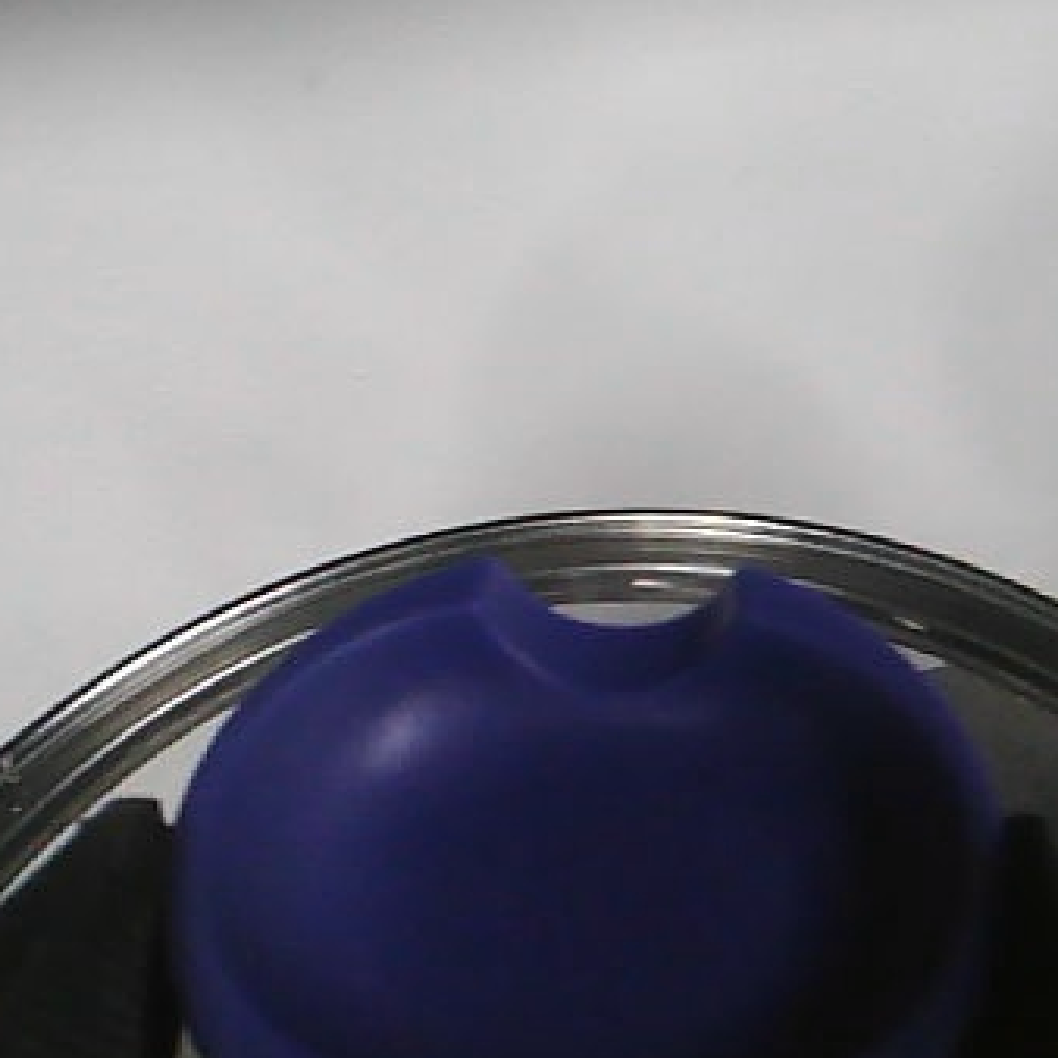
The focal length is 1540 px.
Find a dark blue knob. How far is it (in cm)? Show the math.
Location: (583, 924)
Endpoints: (180, 882), (987, 919)
Apparent span = sqrt((987 - 180)**2 + (919 - 882)**2) = 808 px
Physical span ~ 5.5 cm
Depth = focal length * physical span / apparent span = 1540 * 5.5 / 808 = 10.5 cm
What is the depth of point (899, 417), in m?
0.45
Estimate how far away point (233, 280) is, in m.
0.35
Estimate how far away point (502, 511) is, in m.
0.41
